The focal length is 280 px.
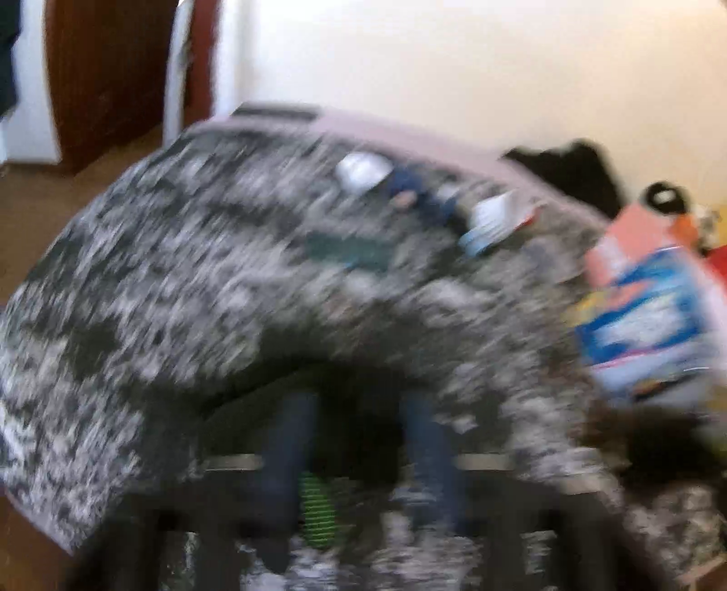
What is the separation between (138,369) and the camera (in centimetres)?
21.2

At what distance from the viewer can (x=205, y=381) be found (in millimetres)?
221

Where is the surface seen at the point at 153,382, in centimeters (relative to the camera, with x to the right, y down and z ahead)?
(-17.5, 7.1, 20.9)

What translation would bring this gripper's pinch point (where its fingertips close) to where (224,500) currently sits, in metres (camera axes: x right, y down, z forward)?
(-0.034, 0.017, -0.071)

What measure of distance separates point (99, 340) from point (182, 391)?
0.393 feet

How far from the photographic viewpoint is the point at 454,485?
0.064m

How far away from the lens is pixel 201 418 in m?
0.201

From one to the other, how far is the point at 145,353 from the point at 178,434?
85 millimetres

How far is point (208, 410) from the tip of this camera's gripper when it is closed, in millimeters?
149

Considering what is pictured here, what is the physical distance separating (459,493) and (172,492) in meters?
0.076

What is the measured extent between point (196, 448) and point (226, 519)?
0.171 metres

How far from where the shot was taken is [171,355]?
22.8 cm

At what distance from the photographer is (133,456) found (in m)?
0.167

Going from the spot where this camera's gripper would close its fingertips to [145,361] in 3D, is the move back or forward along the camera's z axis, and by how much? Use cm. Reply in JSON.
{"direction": "forward", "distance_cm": 8.7}

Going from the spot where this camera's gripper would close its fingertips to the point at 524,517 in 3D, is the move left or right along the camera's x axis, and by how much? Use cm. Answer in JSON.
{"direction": "right", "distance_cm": 3.9}

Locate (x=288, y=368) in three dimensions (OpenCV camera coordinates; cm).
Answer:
(-5.8, 5.7, 24.4)

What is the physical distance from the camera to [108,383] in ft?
0.647

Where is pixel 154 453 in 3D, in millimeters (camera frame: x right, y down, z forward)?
(-159, 120, 173)

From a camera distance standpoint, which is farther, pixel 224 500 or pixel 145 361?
pixel 145 361

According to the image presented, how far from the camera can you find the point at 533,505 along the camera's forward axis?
0.168 ft

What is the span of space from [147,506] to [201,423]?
0.167 meters

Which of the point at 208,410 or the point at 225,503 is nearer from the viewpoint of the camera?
the point at 225,503

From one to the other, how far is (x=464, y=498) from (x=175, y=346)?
0.259 metres

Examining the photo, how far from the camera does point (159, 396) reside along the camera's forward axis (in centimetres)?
20.3
